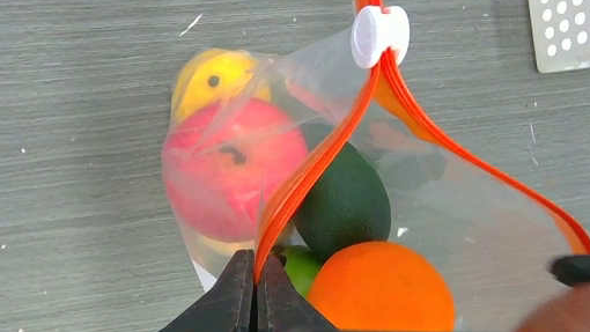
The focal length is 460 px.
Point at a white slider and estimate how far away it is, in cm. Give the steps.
Pixel: (378, 29)
Edge pixels: (351, 37), (408, 37)
Size in the image = 408 - 351 = 57 px
True size: about 1.5 cm
Depth = focal length * true size / size in the image = 460 * 1.5 / 57 = 12.1 cm
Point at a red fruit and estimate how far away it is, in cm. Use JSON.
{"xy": [208, 167], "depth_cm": 23.0}
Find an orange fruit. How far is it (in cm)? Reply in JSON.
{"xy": [376, 286], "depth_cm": 22.6}
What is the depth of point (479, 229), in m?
0.396
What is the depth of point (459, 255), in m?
0.395
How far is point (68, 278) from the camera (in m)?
0.343
